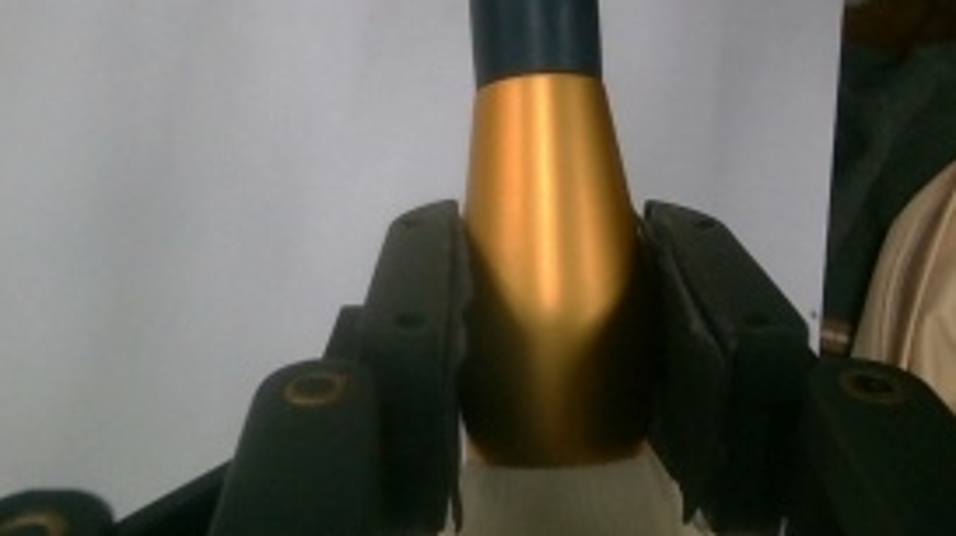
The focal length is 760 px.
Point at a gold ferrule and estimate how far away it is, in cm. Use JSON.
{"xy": [555, 390], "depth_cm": 8.0}
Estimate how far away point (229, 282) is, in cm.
19.6
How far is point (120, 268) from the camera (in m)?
0.19
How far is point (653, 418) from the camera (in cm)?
8.4
